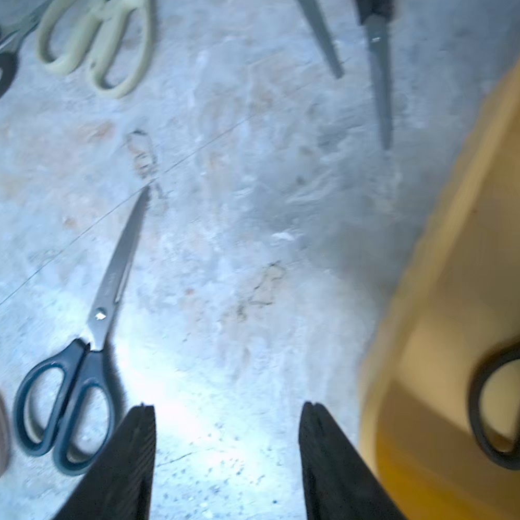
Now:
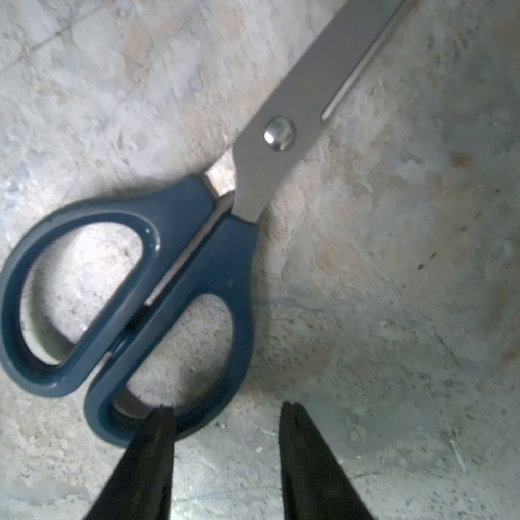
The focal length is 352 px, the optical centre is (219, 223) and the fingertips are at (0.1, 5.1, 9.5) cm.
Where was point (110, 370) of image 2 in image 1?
[58, 435]
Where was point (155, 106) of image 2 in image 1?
[72, 292]
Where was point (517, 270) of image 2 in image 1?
[226, 335]
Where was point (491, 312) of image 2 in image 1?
[220, 356]
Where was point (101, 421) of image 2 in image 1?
[61, 463]
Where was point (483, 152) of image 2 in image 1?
[197, 286]
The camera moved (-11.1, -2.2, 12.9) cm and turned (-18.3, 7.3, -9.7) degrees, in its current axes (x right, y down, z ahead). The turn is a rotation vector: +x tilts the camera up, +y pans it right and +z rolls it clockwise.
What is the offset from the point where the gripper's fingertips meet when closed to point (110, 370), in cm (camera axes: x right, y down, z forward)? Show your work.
Match in image 1: (58, 435)
Lens distortion: small, but non-square pixels can throw off triangulation
Estimated depth ≈ 9.6 cm
Right of the camera ≈ -3.0 cm
Down from the camera ≈ 3.7 cm
Offset = (right, down, depth) - fingertips = (-3.0, 3.7, 9.6) - (0.1, 5.1, 9.5) = (-3.1, -1.4, 0.1) cm
Would closing now pinch that exact spot? maybe
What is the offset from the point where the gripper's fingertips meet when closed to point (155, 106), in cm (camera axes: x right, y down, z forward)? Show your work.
Match in image 1: (72, 292)
Lens distortion: small
Corrected for the turn = (72, 292) rotated by (18.3, -7.3, 9.7) degrees = (15, 148)
Parallax in x = 15 - 155 = -140 px
Pixels from centre = 15 - 219 = -204 px
Depth = (focal length * move right - pixels from centre * move ahead) / parallax = (352 * (-11.1) - (-204) * 12.9) / (-140) = (-3907.2 - (-2631.6)) / (-140) = -1275.6 / (-140) = 9.1 cm
Right of the camera ≈ -1.7 cm
Down from the camera ≈ -2.8 cm
Offset = (right, down, depth) - fingertips = (-1.7, -2.8, 9.1) - (0.1, 5.1, 9.5) = (-1.8, -7.9, -0.4) cm
Would closing now pinch that exact spot? no
